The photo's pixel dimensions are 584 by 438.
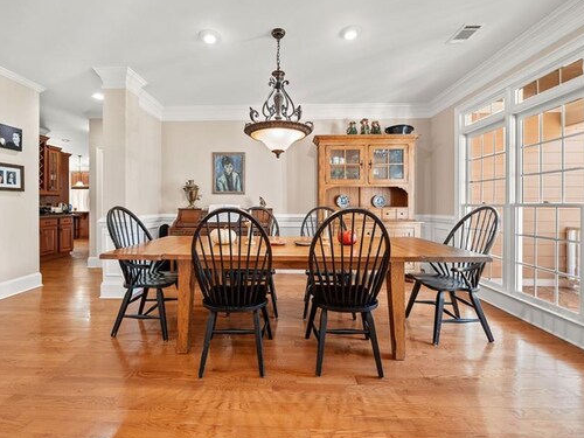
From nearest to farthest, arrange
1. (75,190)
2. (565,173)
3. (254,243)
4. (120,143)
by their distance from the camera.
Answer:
(254,243), (565,173), (120,143), (75,190)

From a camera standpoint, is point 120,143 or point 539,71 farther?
point 120,143

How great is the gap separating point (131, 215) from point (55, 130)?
482cm

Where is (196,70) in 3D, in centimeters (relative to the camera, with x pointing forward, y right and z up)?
(339, -106, 164)

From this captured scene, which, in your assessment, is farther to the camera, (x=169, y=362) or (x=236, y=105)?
(x=236, y=105)

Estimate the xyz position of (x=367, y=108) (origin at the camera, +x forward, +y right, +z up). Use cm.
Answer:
(466, 110, 164)

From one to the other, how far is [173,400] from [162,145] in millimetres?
3954

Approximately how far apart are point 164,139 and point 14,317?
2935 millimetres

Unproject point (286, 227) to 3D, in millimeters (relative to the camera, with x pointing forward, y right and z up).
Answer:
(4788, -95, -120)

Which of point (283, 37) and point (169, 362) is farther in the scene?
point (283, 37)

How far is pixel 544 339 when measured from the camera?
2.54 metres

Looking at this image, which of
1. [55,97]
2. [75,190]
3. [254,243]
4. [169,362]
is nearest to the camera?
[169,362]

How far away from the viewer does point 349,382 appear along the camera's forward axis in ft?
6.13

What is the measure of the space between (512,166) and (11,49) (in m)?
4.99

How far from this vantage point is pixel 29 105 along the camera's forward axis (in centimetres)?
369

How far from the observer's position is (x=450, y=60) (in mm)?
3308

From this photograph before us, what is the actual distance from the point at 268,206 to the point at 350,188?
127 cm

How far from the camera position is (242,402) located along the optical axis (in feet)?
5.42

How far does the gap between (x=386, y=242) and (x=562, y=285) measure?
124 inches

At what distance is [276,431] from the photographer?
1455 millimetres

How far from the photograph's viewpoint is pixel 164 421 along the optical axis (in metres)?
1.50

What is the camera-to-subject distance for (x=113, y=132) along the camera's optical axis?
3.46m

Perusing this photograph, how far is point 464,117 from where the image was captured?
399 cm
